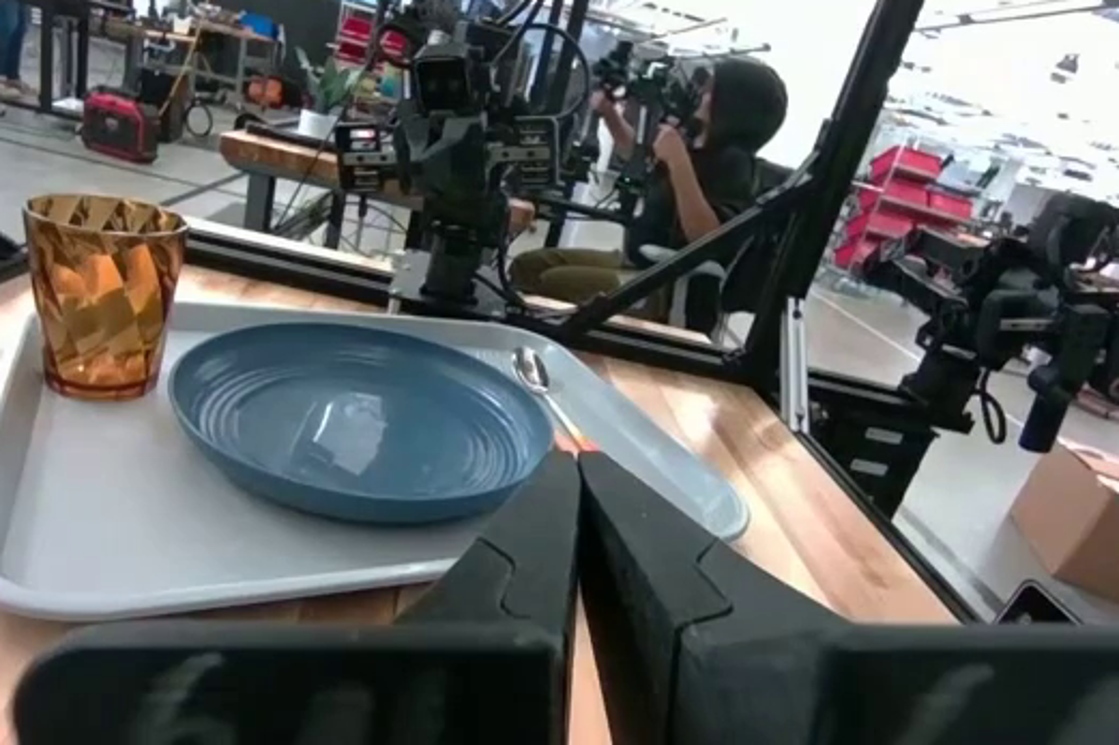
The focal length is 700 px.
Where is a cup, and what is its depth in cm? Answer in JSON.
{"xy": [106, 241], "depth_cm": 40.6}
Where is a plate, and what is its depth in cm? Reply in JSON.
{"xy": [368, 426], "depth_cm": 49.6}
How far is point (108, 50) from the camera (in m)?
4.891
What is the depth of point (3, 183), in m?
3.651
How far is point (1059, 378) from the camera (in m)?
0.695
